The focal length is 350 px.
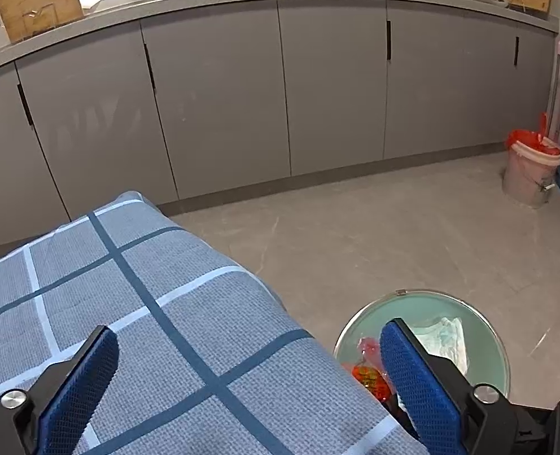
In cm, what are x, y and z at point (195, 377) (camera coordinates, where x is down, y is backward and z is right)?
(11.4, -24.1, -6.2)

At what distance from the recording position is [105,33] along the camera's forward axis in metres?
0.816

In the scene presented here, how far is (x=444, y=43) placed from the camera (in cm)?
114.2

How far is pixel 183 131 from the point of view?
1078mm

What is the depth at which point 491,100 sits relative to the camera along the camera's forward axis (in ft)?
4.467

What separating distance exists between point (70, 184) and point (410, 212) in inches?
47.87

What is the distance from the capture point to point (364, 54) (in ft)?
3.597

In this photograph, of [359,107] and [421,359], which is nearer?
[421,359]

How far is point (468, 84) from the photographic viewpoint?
127.8cm

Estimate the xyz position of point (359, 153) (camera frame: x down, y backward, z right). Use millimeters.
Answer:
(-289, -1334, 316)

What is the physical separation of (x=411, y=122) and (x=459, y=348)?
3.872ft

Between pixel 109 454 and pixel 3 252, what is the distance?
4.377 ft

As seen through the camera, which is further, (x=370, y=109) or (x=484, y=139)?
(x=484, y=139)

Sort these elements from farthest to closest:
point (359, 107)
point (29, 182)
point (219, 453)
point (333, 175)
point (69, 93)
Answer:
1. point (333, 175)
2. point (359, 107)
3. point (29, 182)
4. point (69, 93)
5. point (219, 453)

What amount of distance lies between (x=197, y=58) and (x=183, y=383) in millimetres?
973

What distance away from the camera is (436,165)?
149.2cm

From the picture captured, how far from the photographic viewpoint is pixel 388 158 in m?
1.388

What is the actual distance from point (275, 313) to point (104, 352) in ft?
0.679

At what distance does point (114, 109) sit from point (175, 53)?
26.2 cm

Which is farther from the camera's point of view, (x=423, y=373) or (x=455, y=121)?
(x=455, y=121)

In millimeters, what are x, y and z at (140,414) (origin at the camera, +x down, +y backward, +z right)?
(138, -215, -100)

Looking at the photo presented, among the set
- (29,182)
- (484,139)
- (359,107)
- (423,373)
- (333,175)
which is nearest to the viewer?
(423,373)

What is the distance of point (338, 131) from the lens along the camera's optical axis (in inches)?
49.15
